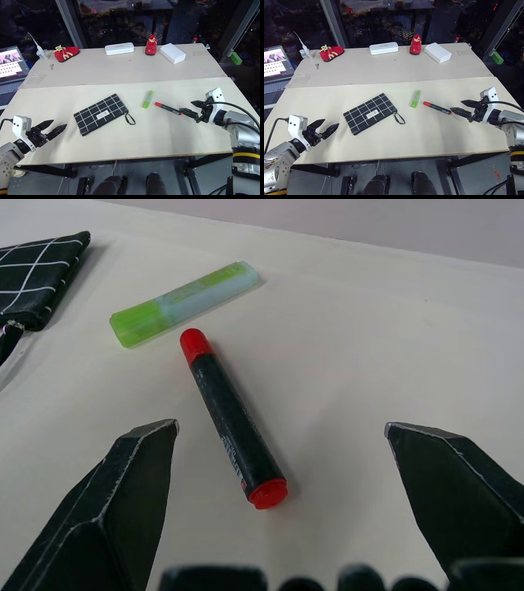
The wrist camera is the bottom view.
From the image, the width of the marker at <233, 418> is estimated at 0.019 m.
